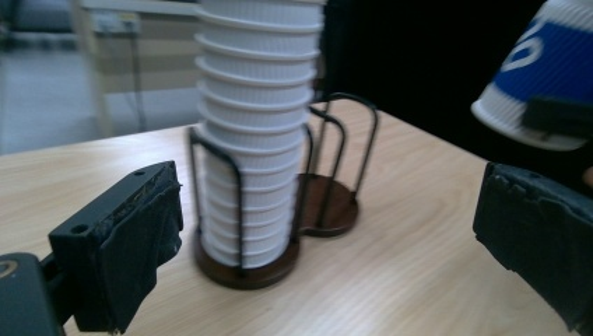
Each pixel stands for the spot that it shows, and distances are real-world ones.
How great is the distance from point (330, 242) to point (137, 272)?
0.27m

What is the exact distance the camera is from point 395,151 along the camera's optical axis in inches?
20.88

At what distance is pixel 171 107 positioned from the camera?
2135mm

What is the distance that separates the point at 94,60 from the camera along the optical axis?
1274mm

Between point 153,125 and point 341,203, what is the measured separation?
179.0 centimetres

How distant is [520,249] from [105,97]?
1.64 metres

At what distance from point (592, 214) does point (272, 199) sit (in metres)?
0.19

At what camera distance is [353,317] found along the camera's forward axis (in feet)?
0.82

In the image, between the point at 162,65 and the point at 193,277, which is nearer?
the point at 193,277

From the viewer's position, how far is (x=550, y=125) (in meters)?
0.20

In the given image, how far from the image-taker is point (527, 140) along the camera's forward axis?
0.22 metres

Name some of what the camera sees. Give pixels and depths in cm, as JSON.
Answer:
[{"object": "held cup", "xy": [546, 72], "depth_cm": 20.5}]

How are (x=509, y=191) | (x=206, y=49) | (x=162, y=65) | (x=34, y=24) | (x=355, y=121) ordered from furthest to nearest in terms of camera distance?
1. (x=34, y=24)
2. (x=162, y=65)
3. (x=355, y=121)
4. (x=206, y=49)
5. (x=509, y=191)

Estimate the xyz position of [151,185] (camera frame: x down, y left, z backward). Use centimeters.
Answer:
(0.5, 3.6, -7.5)

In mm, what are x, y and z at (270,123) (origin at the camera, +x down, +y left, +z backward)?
(-28, 16, -196)

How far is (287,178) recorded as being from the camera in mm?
231

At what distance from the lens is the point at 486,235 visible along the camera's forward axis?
86 mm

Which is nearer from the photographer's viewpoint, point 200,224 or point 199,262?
point 199,262
